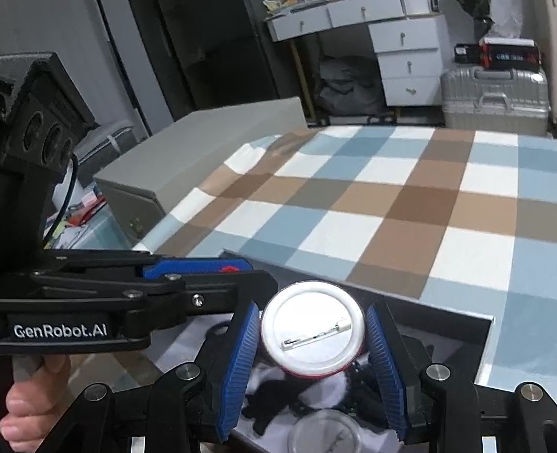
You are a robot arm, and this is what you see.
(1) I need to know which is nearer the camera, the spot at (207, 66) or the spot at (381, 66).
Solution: Between the spot at (207, 66) and the spot at (381, 66), the one more in the foreground is the spot at (381, 66).
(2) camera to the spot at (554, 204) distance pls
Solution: In camera coordinates, the spot at (554, 204) has a depth of 22.6 centimetres.
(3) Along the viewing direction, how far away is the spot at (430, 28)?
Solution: The camera is separated from the spot at (430, 28) by 117.1 centimetres.
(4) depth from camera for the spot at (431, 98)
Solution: Looking through the camera, the spot at (431, 98) is about 139.5 centimetres away.
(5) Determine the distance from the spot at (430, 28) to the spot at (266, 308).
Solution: In the real scene, the spot at (430, 28) and the spot at (266, 308) are separated by 157.6 centimetres, point to point.
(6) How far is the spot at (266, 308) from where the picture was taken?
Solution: Along the camera's viewing axis, the spot at (266, 308) is 12.8 centimetres out.
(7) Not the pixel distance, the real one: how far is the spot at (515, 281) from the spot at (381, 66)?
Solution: Straight-line distance, the spot at (515, 281) to the spot at (381, 66): 156.4 centimetres.
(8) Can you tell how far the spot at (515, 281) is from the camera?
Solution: The range from the camera to the spot at (515, 281) is 18.9 centimetres.
